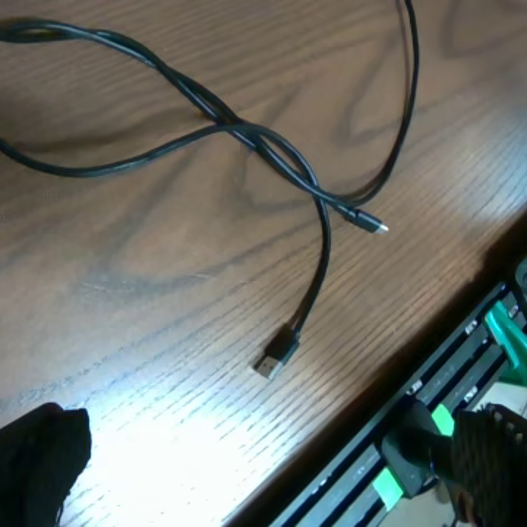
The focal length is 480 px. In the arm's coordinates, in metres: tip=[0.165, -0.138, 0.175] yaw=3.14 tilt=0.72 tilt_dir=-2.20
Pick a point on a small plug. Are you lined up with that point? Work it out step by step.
Small plug: pixel (281, 346)
Going straight down, the gripper lands at: (116, 355)
Offset right in the image ≈ 0.101 m
Offset up in the image ≈ 0.004 m
Image right, in the arm's axes = (cos(yaw), sin(yaw)) = (cos(3.14), sin(3.14)) = (-1.000, 0.002)
Image up, in the arm's axes = (-sin(yaw), cos(yaw)) = (-0.002, -1.000)
Move = offset right × image right + offset up × image up = 0.101 × (-1.000, 0.002) + 0.004 × (-0.002, -1.000) = (-0.101, -0.004) m
Target = tip + move = (0.165, -0.138) + (-0.101, -0.004) = (0.064, -0.142) m
Distance to move = √((-0.101)² + (-0.004)²) = 0.101 m
Lined up (within 0.02 m)? 0.101 ≥ 0.02, so no
